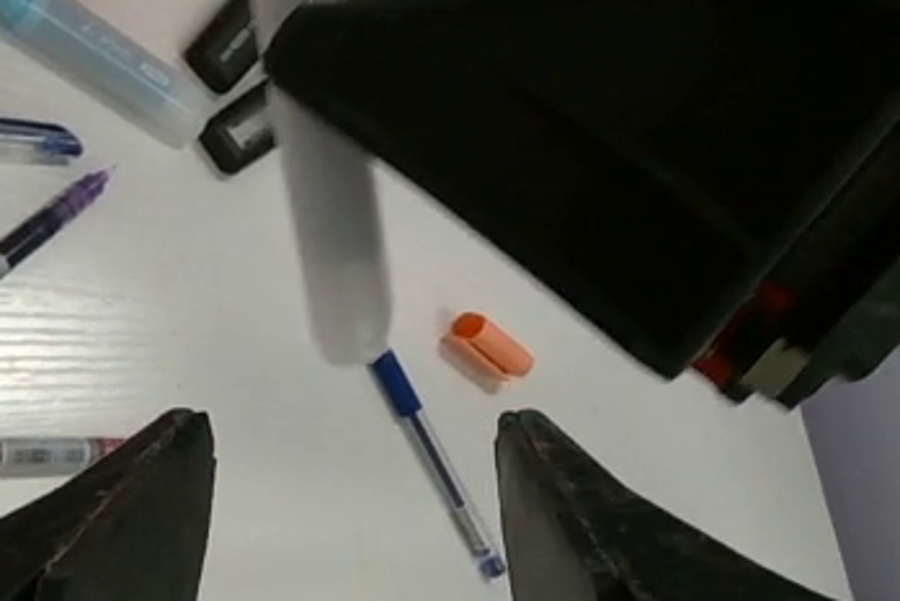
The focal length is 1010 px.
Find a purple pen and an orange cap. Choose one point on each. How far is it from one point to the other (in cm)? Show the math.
Purple pen: pixel (37, 230), depth ≈ 33.1 cm
Orange cap: pixel (478, 339), depth ≈ 47.3 cm
Offset across the image ≈ 16.2 cm
Depth offset = 47.3 − 33.1 = 14.2 cm
Distance = √(offset across the image² + depth offset²) = √(16.2² + 14.2²) = 21.5 cm
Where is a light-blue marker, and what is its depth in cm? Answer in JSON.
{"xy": [37, 11], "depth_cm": 35.3}
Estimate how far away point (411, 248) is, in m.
0.482
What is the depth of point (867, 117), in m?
0.138
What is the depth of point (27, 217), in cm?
33.8
